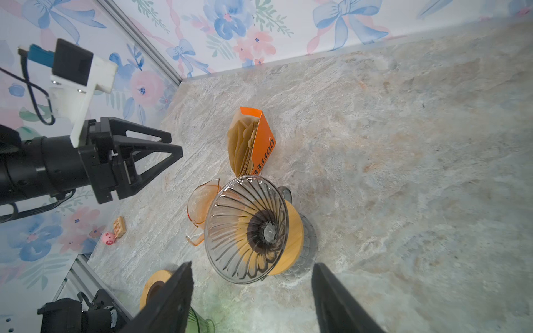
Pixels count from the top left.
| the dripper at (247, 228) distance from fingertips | 18 cm |
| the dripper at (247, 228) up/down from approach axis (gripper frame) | 11 cm down |
